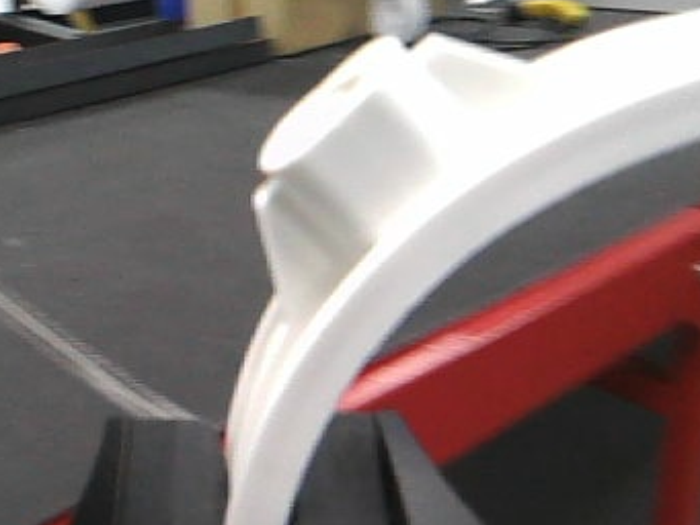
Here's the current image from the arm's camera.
Is the spot at (401,439) more than 5 cm from where the picture was taken? yep
Is the spot at (389,491) more than 20 cm from where the picture was taken? nope
Is the spot at (167,429) more than 15 cm from where the picture was taken? nope
Is the spot at (666,74) more than 6 cm from where the picture was taken? yep
Is the spot at (29,243) more than 210 cm from where the picture was taken? nope
Is the spot at (657,206) more than 200 cm from where the picture was taken? nope
What's the depth to the spot at (44,271)? 98.3 cm
how far the spot at (44,271) from the spot at (666,74) 94.3 cm
